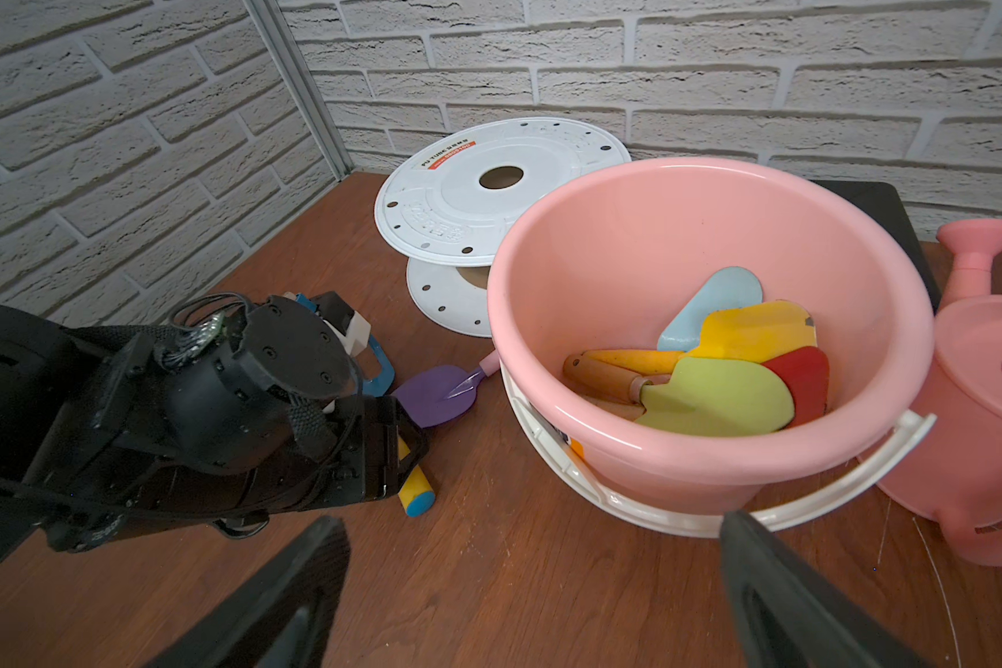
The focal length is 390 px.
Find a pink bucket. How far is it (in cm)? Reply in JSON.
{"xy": [620, 243], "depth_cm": 31.2}
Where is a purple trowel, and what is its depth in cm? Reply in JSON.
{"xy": [436, 395], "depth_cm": 38.9}
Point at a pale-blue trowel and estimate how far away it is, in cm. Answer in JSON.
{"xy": [732, 289], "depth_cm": 29.8}
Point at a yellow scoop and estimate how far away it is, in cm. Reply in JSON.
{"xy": [758, 332], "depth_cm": 24.7}
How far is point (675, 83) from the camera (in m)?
0.475
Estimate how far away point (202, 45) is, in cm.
60.3
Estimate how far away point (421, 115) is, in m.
0.682
